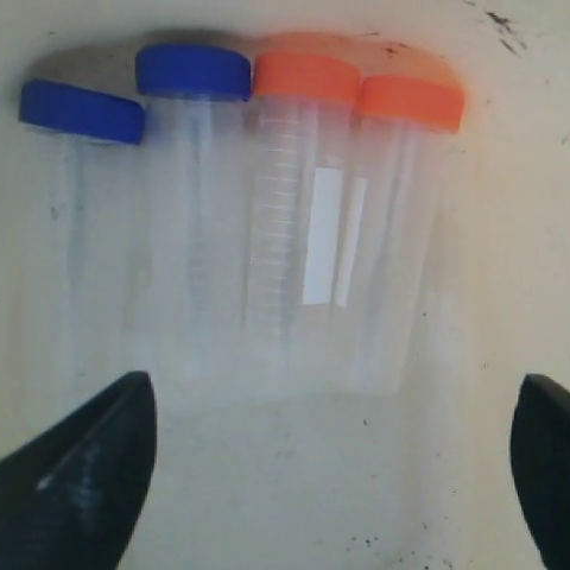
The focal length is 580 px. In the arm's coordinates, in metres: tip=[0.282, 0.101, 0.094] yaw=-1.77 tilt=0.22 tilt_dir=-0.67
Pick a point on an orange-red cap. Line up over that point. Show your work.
Orange-red cap: pixel (430, 103)
Going straight down, the gripper lands at: (310, 306)
Offset right in the picture: about 0.037 m
Offset up in the picture: about 0.071 m
Picture right, in the arm's axes = (cos(yaw), sin(yaw)) = (cos(-1.77), sin(-1.77)) = (-0.198, -0.980)
Picture up, in the arm's axes = (-sin(yaw), cos(yaw)) = (0.980, -0.198)
Move = offset right * picture right + offset up * picture up = 0.037 * (-0.198, -0.980) + 0.071 * (0.980, -0.198) = (0.062, -0.050) m
Target = tip + move = (0.282, 0.101) + (0.062, -0.050) = (0.344, 0.051) m
Distance to move = sqrt(0.062^2 + (-0.050)^2) = 0.080 m
Already lined up (within 0.02 m)? 0.080 >= 0.02, so no
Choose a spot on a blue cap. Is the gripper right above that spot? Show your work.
Blue cap: pixel (52, 106)
Going straight down, the gripper lands at: (310, 306)
Offset right in the picture: about -0.074 m
Offset up in the picture: about 0.066 m
Picture right, in the arm's axes = (cos(yaw), sin(yaw)) = (cos(-1.77), sin(-1.77)) = (-0.198, -0.980)
Picture up, in the arm's axes = (-sin(yaw), cos(yaw)) = (0.980, -0.198)
Move = offset right * picture right + offset up * picture up = -0.074 * (-0.198, -0.980) + 0.066 * (0.980, -0.198) = (0.079, 0.059) m
Target = tip + move = (0.282, 0.101) + (0.079, 0.059) = (0.361, 0.160) m
Distance to move = sqrt(0.079^2 + 0.059^2) = 0.099 m
Lined up (within 0.02 m)? 0.099 >= 0.02, so no
